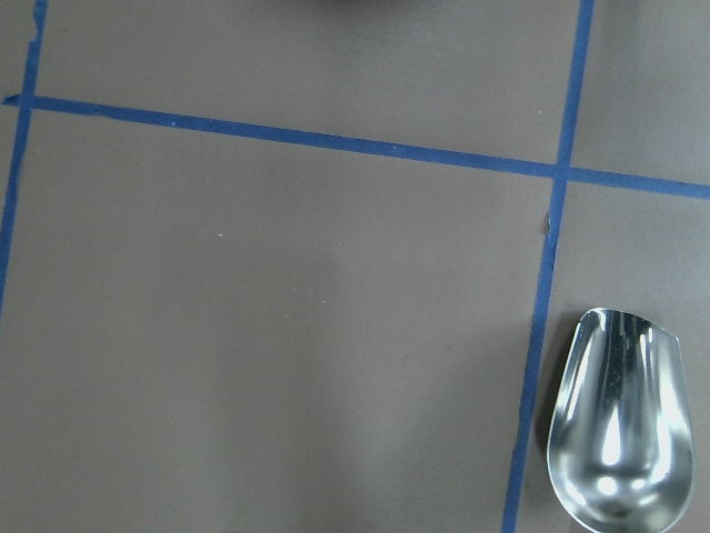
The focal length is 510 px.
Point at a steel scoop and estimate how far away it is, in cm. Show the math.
Position in the image: (619, 443)
Edge pixels: (553, 420), (689, 420)
Apparent size = 689 - 553 = 136 px
True size ≈ 9.3 cm
Distance = focal length * true size / apparent size = 510 * 9.3 / 136 = 34.9 cm
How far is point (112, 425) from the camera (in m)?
0.379
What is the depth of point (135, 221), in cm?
37.8
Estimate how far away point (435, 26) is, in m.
0.373
